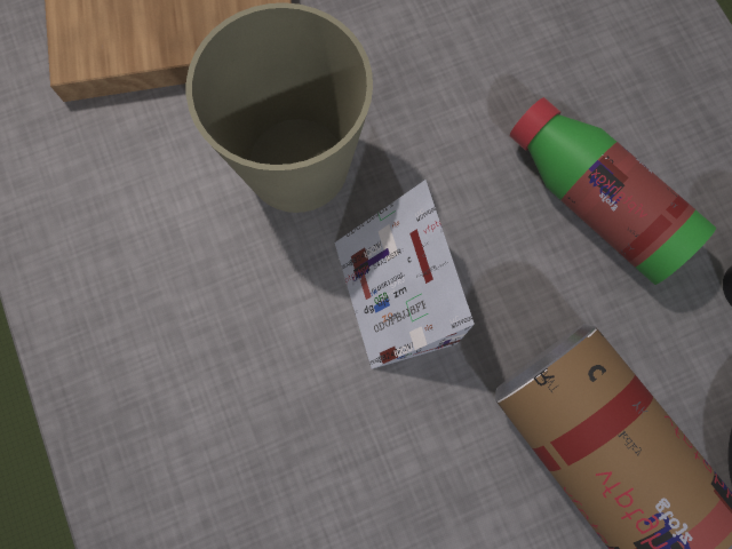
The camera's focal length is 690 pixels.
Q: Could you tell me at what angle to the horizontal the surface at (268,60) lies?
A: roughly 82°
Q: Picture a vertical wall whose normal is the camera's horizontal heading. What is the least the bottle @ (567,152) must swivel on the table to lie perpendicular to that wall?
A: roughly 46°
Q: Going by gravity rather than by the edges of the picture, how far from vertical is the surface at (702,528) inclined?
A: roughly 89°
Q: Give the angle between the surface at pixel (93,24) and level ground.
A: roughly 0°
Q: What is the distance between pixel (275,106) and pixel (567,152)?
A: roughly 17.6 cm
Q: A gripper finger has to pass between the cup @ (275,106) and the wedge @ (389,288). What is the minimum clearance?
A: roughly 2.4 cm
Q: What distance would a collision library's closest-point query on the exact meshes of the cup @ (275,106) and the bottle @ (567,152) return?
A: roughly 9.4 cm
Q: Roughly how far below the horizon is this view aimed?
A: roughly 75°
